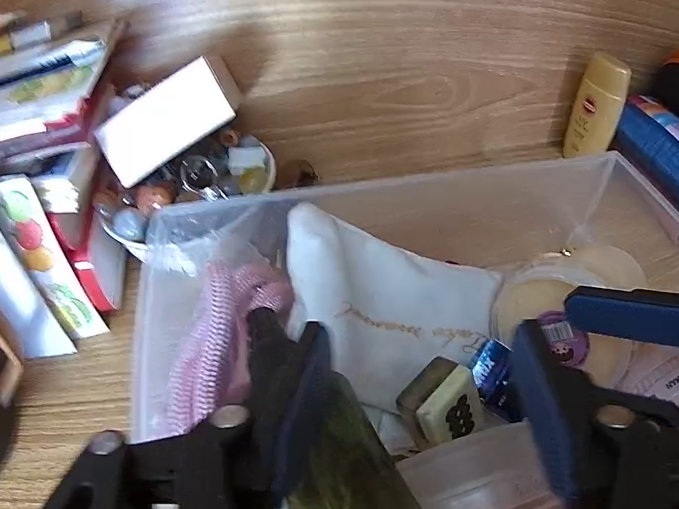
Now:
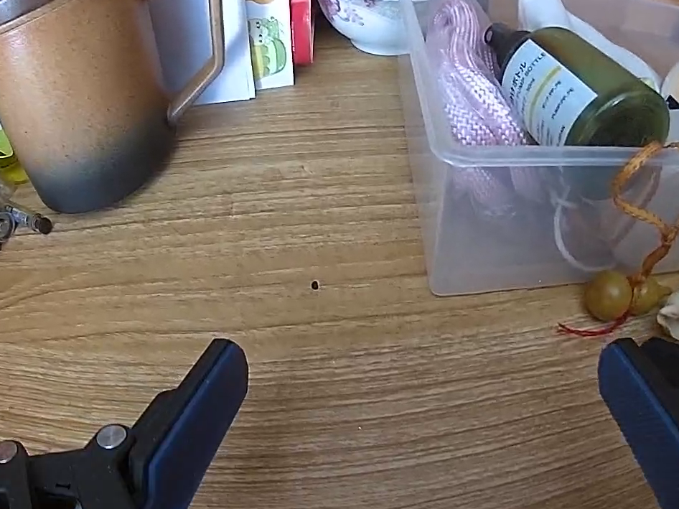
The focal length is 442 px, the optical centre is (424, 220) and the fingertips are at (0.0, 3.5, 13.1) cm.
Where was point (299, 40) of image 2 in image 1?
[95, 295]
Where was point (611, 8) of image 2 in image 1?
[428, 195]
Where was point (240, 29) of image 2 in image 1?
[34, 301]
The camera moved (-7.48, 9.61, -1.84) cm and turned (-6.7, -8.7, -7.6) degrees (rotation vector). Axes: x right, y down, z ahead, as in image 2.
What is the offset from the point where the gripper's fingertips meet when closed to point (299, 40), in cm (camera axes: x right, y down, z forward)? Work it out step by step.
Same point in image 1: (95, 295)
Lens distortion: too large to triangulate
Depth: about 22.8 cm
Right of the camera: about -7.1 cm
Down from the camera: about -10.2 cm
From the fingertips = (right, down, depth) - fingertips = (-7.1, -10.2, 22.8) - (0.0, 3.5, 13.1) = (-7.1, -13.7, 9.7) cm
Would the fingertips close on that exact spot? no
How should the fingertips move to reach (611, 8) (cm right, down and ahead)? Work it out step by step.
Same point in image 1: (428, 195)
Lens distortion: too large to triangulate
Depth: about 23.0 cm
Right of the camera: about 11.4 cm
Down from the camera: about -13.0 cm
From the fingertips = (right, down, depth) - fingertips = (11.4, -13.0, 23.0) - (0.0, 3.5, 13.1) = (11.4, -16.5, 9.9) cm
Would the fingertips close on that exact spot? no
